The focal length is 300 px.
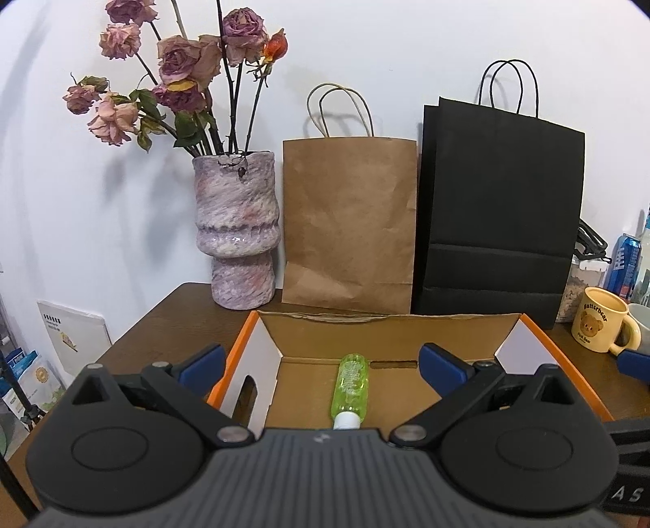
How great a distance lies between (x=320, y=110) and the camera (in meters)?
0.44

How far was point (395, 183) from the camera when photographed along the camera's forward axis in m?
0.42

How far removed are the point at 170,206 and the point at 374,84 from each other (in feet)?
1.47

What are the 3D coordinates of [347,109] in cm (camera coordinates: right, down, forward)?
(4.1, -26.5, 44.4)

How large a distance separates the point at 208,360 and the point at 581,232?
539 millimetres

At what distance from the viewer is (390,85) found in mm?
418

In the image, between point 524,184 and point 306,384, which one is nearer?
point 306,384

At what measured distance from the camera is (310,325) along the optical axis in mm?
338

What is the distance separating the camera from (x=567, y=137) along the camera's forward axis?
0.997ft

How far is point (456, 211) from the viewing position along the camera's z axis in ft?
1.24

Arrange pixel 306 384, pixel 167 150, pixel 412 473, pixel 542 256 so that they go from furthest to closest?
pixel 167 150, pixel 542 256, pixel 306 384, pixel 412 473

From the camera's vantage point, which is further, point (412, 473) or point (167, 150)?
point (167, 150)

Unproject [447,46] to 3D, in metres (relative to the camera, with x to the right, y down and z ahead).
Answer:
(0.211, -0.380, 0.374)

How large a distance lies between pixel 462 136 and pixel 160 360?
496 mm

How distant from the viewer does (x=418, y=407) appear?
0.29 m

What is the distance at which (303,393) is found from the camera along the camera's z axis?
12.09 inches

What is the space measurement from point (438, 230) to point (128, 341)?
46.9 centimetres

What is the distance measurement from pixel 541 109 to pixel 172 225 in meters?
0.75

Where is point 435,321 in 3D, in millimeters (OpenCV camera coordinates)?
(130, 57, 329)

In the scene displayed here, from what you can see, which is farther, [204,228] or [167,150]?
[167,150]

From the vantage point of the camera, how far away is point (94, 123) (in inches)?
10.62

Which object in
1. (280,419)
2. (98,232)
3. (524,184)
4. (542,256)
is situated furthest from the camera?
(98,232)

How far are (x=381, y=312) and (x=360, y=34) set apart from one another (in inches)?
18.38
